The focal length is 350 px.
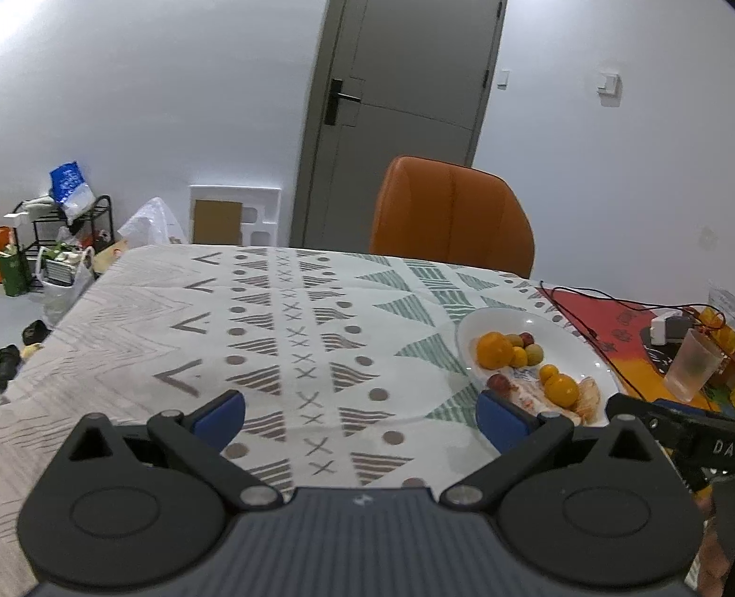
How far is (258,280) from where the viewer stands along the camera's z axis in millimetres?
451

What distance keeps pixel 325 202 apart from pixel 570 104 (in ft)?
4.074

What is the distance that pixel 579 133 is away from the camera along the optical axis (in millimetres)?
1012

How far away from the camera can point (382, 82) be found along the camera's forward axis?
1.473 m

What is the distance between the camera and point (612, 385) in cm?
32.7

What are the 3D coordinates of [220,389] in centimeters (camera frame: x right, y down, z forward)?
(-12.5, 7.7, 27.4)

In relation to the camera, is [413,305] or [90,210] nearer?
[413,305]

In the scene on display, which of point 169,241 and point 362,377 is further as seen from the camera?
point 169,241

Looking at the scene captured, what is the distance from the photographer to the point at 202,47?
3.926 ft

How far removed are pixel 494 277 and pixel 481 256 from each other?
30.4cm

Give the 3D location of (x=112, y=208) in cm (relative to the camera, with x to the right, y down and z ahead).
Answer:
(-134.8, -49.0, 145.8)

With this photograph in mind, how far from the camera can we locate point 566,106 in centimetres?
105.5

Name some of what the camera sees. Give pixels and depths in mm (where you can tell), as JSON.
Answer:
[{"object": "white plate", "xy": [573, 339], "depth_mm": 401}, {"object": "plastic cup", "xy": [691, 372]}]

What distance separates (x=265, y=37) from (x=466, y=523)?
71.03 inches

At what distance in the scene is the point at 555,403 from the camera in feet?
1.033

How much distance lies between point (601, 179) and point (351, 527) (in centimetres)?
127.3

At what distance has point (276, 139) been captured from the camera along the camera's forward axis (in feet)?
5.003

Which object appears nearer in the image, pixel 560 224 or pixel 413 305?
pixel 413 305
